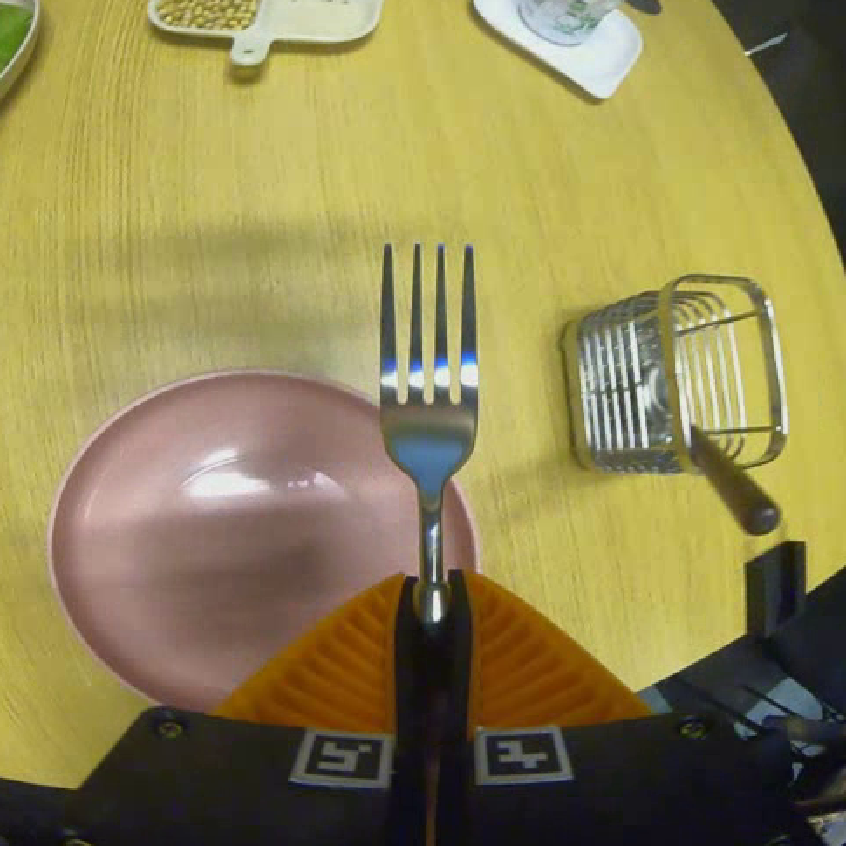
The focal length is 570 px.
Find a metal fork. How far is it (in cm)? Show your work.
Location: (423, 421)
Edge pixels: (384, 437), (473, 438)
Size in the image = sqrt((473 - 384)^2 + (438 - 437)^2) = 89 px
Physical size: about 2.1 cm
Depth = focal length * physical size / size in the image = 570 * 2.1 / 89 = 13.4 cm
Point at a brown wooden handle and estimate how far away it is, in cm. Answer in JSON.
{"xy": [742, 491], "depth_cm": 16.7}
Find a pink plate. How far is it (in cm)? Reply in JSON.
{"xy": [238, 504], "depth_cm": 25.2}
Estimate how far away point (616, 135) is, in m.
0.383
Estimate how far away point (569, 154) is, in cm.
36.3
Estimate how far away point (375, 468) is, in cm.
26.7
